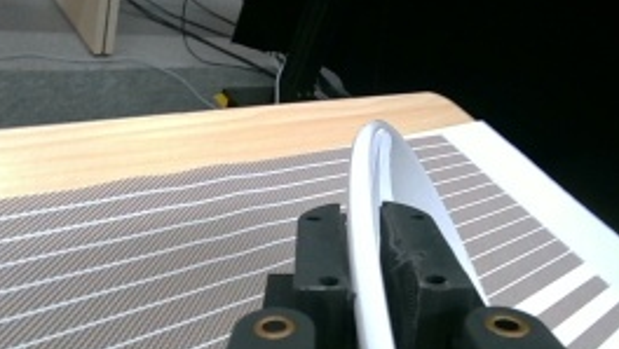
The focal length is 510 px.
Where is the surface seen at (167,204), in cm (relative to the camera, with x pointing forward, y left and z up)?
(26.0, 7.2, -1.6)

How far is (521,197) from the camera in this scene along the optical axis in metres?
0.401

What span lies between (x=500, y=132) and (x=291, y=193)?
1004 mm

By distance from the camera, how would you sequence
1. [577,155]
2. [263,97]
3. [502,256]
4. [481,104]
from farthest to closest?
[263,97] → [481,104] → [577,155] → [502,256]

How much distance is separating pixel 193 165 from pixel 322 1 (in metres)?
1.225

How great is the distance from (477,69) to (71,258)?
1.149 m

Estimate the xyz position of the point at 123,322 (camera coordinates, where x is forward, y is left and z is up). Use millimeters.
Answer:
(200, 74, -59)

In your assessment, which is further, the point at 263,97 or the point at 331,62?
the point at 263,97

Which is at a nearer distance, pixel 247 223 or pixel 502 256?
pixel 247 223

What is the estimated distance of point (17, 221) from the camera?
0.726ft

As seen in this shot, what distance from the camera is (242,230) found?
0.263 metres

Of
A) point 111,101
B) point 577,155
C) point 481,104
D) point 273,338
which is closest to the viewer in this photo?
point 273,338

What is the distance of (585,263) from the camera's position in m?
0.357

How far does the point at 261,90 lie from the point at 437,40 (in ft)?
2.308

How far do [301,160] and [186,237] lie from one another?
0.360 ft

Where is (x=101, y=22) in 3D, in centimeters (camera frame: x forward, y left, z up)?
(154.9, 61.1, 44.7)

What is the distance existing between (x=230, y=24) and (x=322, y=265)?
6.934 feet

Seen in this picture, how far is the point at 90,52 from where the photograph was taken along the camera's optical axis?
161.7 cm

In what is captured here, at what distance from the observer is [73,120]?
1.329 meters

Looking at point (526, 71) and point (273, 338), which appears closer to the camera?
point (273, 338)

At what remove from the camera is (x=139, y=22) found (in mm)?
1873

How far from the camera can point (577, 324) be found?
0.297 meters

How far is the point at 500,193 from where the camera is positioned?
393 mm
